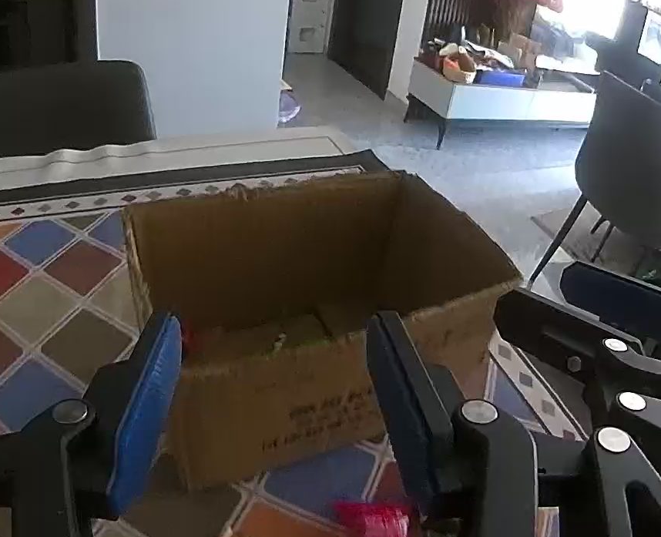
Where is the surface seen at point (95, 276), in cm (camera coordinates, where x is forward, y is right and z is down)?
(43.9, -23.7, 1.4)

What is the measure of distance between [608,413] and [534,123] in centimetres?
301.2

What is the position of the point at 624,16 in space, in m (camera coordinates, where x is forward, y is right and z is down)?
(2.734, 2.331, -1.781)

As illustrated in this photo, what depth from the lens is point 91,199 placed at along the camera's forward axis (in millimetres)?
534

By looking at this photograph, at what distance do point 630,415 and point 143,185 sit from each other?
595mm

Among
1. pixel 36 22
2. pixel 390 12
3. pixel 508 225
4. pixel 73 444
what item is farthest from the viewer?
pixel 390 12

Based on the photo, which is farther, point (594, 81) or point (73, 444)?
point (594, 81)

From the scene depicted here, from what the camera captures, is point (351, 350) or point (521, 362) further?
point (521, 362)

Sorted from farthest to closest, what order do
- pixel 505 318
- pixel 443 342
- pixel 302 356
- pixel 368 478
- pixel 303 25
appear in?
pixel 303 25 > pixel 368 478 > pixel 443 342 > pixel 302 356 > pixel 505 318

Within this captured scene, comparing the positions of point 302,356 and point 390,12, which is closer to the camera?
point 302,356

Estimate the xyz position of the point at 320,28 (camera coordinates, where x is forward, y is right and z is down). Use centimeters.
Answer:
(339.8, -4.2, -188.1)

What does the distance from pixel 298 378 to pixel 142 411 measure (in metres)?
0.161

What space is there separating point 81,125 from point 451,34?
234.9cm

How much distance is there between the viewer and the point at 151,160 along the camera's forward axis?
2.051ft

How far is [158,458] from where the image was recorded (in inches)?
12.51

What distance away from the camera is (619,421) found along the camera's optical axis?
3.34 inches

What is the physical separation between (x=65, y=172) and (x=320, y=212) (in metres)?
0.416

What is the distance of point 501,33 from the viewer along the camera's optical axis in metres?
2.456

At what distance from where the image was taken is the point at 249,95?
1.476m

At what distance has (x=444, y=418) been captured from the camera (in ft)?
0.276

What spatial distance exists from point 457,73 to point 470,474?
242.9 centimetres

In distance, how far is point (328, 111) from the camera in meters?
2.677

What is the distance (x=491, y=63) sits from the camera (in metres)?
2.295
